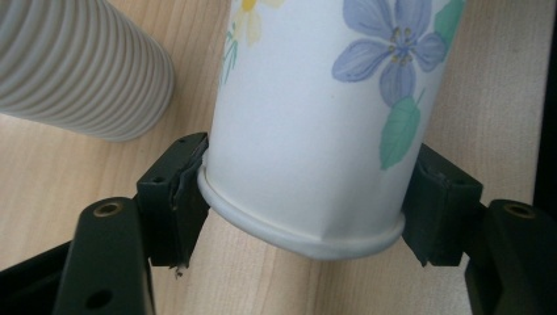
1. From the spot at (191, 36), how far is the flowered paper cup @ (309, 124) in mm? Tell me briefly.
Estimated: 165 millimetres.
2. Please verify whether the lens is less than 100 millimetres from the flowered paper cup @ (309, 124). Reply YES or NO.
YES
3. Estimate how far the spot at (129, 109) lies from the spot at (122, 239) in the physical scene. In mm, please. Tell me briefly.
My estimate is 121 millimetres.
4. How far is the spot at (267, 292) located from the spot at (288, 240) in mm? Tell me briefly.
Approximately 110 millimetres.
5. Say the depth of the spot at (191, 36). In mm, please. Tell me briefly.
Looks like 181 millimetres.
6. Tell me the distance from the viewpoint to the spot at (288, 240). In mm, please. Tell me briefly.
Roughly 49 millimetres from the viewpoint.
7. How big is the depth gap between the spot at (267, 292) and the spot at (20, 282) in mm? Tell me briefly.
Close to 94 millimetres.
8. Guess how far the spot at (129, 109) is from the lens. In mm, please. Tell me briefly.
It's 154 millimetres away.
